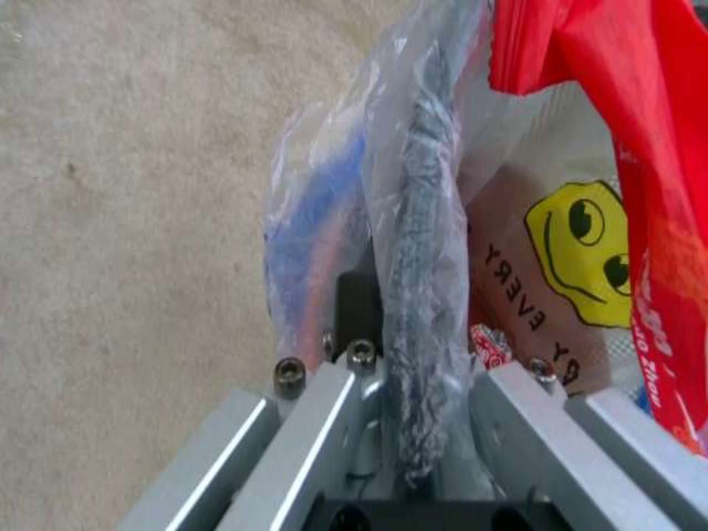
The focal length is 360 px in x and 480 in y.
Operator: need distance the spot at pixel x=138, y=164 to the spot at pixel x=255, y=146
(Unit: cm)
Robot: 15 cm
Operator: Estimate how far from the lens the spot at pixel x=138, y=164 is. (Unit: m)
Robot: 0.45 m
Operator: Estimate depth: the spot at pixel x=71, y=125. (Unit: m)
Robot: 0.44 m
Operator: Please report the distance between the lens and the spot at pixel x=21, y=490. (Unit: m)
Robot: 0.33 m
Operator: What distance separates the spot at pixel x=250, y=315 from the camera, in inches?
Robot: 18 in
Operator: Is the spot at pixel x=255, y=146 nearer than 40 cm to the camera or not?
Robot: no
